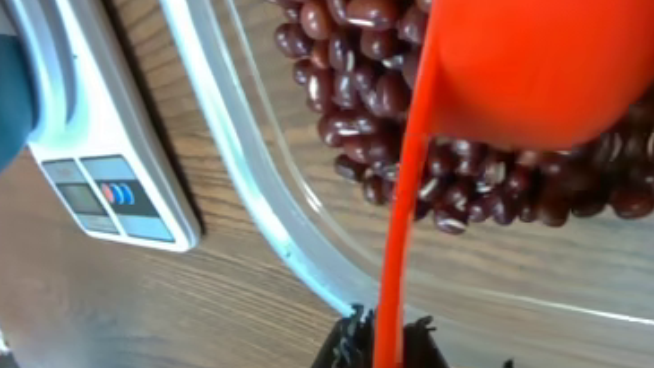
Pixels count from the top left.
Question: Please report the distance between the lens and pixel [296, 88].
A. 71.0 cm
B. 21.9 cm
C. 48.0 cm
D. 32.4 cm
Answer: B

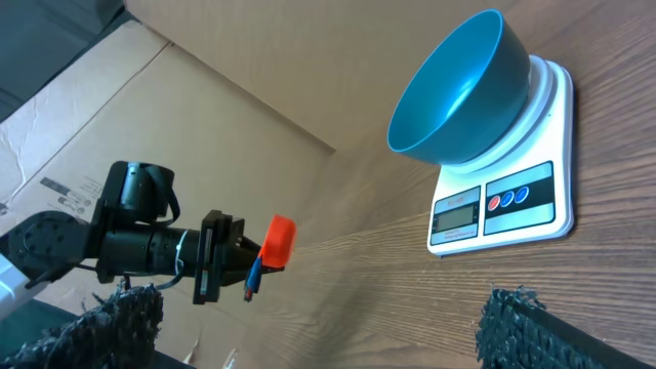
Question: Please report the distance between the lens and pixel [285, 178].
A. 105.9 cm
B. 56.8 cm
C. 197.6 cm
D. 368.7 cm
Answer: A

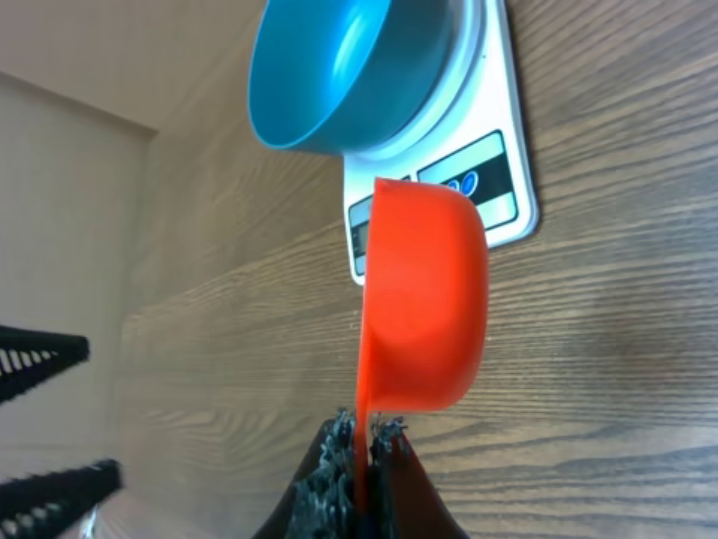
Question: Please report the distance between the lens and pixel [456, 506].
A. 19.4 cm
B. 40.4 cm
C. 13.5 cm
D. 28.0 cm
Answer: D

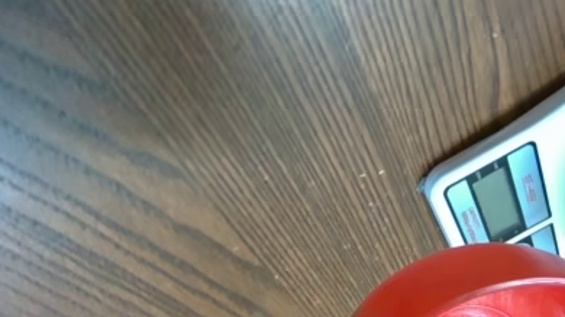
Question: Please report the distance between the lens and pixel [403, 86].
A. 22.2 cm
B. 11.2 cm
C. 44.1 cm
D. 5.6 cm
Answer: A

